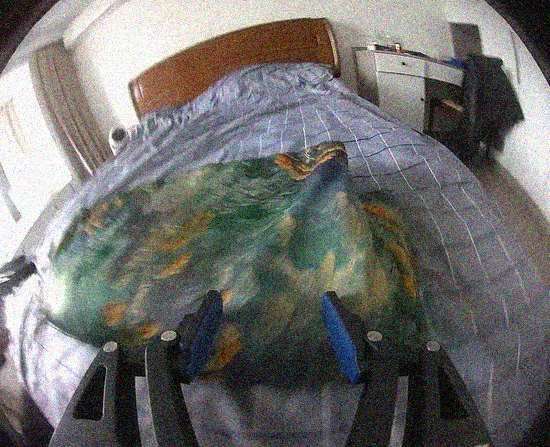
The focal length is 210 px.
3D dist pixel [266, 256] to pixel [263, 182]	11.5 centimetres
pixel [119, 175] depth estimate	67.6 centimetres
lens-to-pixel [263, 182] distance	23.2 centimetres
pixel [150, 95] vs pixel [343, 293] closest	pixel [343, 293]
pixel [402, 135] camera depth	31.6 centimetres
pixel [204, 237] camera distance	18.7 centimetres
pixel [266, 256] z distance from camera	14.5 centimetres
